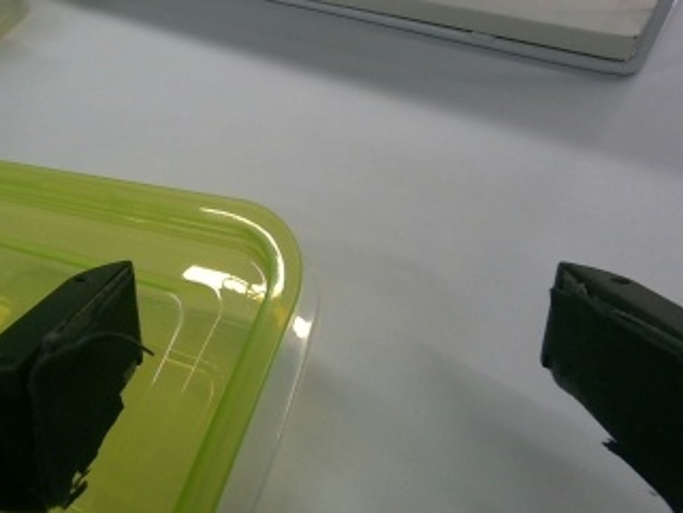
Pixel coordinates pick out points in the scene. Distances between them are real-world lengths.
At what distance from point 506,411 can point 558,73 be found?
13.7 cm

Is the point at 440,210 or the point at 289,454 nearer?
the point at 289,454

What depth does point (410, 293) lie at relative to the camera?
0.487ft

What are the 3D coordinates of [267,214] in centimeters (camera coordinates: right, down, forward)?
(-2.8, -1.6, 17.2)

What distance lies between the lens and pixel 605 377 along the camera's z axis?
80 mm

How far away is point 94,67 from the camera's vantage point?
9.69 inches

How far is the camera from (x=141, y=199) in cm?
18.3

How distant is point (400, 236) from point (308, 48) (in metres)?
0.120

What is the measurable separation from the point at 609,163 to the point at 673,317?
0.109 metres

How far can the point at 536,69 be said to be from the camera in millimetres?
194

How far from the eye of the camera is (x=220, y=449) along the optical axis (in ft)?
0.384

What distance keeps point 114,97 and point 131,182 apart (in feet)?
0.224

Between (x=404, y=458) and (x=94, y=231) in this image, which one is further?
(x=94, y=231)

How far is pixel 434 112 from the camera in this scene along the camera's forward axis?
0.622 ft

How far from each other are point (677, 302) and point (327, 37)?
0.180 meters

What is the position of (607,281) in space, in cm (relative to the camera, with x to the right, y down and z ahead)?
(4.6, 0.4, 8.5)

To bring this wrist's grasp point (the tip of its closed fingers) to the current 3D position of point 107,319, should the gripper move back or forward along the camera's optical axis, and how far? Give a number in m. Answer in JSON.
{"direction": "back", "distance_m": 0.039}

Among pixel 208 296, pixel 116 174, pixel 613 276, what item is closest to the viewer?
pixel 613 276

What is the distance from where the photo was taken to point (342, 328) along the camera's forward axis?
0.477ft

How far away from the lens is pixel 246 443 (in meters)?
0.125

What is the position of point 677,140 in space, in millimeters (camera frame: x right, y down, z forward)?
(113, -39, 166)

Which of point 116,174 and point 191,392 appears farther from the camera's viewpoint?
point 116,174

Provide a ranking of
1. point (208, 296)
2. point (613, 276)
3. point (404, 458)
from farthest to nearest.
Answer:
point (208, 296)
point (404, 458)
point (613, 276)

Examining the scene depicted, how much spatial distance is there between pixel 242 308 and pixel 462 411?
2.86 inches

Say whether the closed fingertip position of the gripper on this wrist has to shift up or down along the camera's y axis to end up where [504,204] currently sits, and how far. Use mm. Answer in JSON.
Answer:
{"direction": "up", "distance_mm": 24}

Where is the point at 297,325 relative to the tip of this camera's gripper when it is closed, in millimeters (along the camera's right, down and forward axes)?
(-13, 16, 34)

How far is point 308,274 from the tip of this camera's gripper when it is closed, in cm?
4.6
